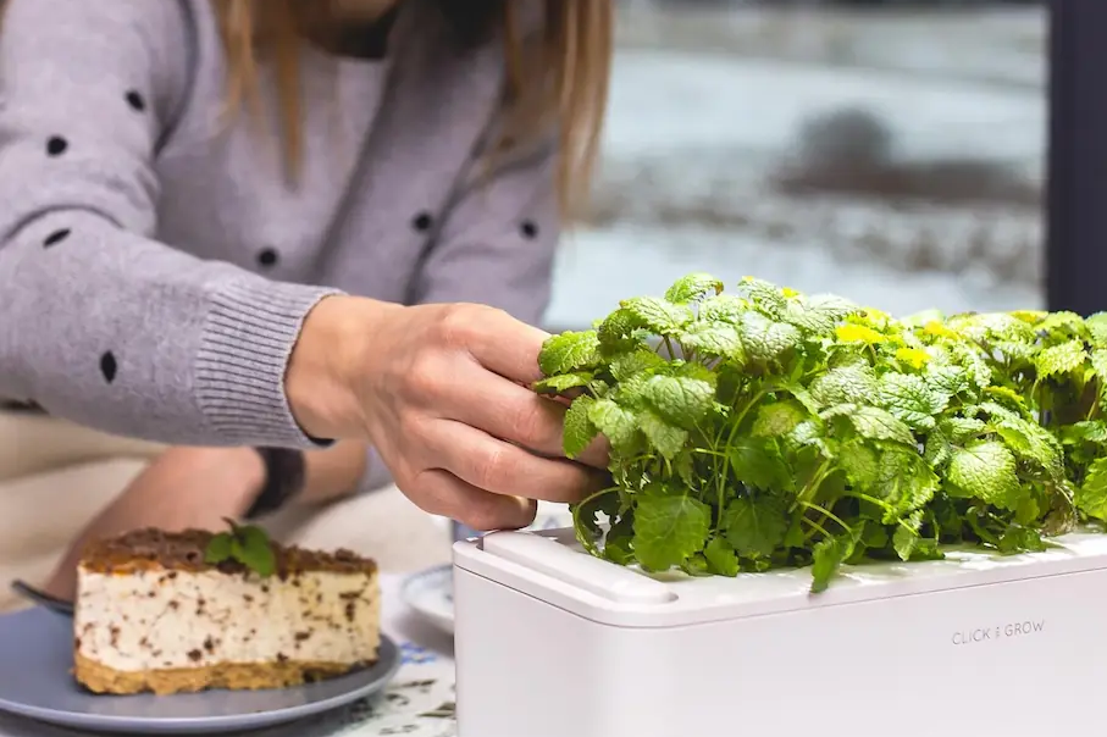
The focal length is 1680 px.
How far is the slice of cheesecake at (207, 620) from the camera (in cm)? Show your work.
Edge pixels: (72, 613), (379, 607)
Actual span ≈ 19.1 cm
Apparent span = √((379 - 72)² + (613 - 607)²) = 307 px
Distance from the camera = focal length × actual span / apparent span = 1680 × 19.1 / 307 = 104.5 cm
